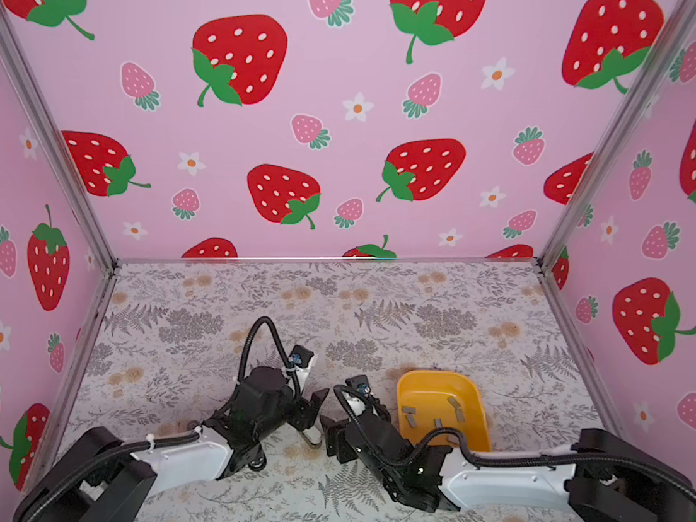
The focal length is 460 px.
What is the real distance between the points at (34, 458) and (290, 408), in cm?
56.9
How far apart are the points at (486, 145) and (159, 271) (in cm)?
85.4
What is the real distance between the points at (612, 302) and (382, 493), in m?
0.662
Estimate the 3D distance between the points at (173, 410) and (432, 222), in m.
0.777
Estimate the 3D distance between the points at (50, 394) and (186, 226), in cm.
50.5
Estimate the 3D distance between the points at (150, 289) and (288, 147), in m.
0.500
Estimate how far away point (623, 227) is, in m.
1.001
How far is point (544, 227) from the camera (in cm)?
119.4
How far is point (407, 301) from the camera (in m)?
1.153
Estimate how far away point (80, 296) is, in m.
1.182
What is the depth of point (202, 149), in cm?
103.0
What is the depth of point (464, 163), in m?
1.056
